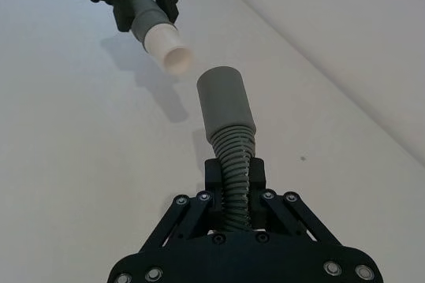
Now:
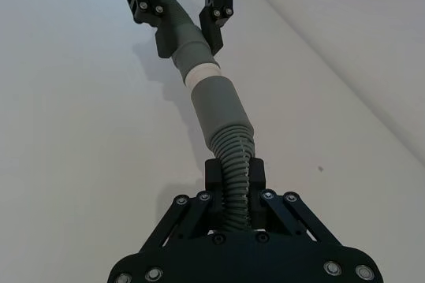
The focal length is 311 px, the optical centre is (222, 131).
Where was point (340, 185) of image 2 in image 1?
[322, 175]
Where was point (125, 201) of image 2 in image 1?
[110, 204]
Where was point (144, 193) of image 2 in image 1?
[129, 195]
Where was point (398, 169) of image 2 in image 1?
[378, 155]
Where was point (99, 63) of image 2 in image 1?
[78, 72]
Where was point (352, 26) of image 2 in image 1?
[326, 21]
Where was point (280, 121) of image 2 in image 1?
[260, 117]
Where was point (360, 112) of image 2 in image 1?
[338, 103]
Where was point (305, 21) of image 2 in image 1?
[281, 19]
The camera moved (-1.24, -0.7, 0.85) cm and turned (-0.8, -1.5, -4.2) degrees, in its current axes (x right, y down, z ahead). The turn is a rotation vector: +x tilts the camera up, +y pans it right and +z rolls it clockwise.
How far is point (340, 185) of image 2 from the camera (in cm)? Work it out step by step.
In image 1: (322, 175)
Lens distortion: small
Corrected for the turn = (322, 175) rotated by (0.8, 1.5, 4.2) degrees = (327, 178)
Parallax in x = 327 - 340 = -13 px
Pixels from centre = 327 - 222 = 105 px
Depth = (focal length * move right - pixels from centre * move ahead) / parallax = (311 * (-1.24) - 105 * 0.85) / (-13) = (-385.64 - 89.25) / (-13) = -474.89 / (-13) = 36.5 cm
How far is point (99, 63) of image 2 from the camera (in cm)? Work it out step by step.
In image 1: (78, 72)
Lens distortion: small
Corrected for the turn = (78, 72) rotated by (0.8, 1.5, 4.2) degrees = (92, 58)
Parallax in x = 92 - 99 = -7 px, too small to triangulate
Estimated depth ~ 36.5 cm
